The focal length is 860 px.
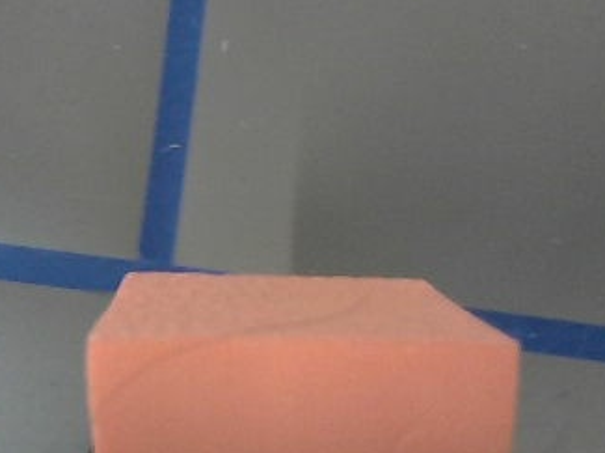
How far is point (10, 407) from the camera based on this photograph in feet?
0.765

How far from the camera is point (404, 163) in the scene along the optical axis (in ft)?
0.790

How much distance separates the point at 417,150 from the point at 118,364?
0.145 m

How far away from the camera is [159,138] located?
0.767ft

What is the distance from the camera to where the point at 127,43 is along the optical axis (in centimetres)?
23.2

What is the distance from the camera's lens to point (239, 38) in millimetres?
235

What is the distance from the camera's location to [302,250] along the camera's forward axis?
239 millimetres

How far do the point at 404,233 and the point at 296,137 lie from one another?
4.0 cm

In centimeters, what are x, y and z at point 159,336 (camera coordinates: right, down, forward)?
(-1.9, 1.5, 11.4)

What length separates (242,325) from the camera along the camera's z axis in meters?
0.121

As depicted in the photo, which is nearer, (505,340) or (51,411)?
(505,340)

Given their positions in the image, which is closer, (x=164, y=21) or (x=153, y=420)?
(x=153, y=420)

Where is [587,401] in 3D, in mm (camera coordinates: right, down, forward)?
(77, 47, 248)

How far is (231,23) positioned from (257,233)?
2.30 inches

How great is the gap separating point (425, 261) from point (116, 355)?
14.2 centimetres

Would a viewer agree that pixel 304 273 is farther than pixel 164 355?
Yes

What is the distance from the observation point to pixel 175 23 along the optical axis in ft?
0.765

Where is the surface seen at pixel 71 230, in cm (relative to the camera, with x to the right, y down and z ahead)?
(-6.3, 0.1, 23.3)

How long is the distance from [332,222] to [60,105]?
0.081 m

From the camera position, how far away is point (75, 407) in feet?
0.770

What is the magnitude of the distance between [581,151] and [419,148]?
0.045 meters
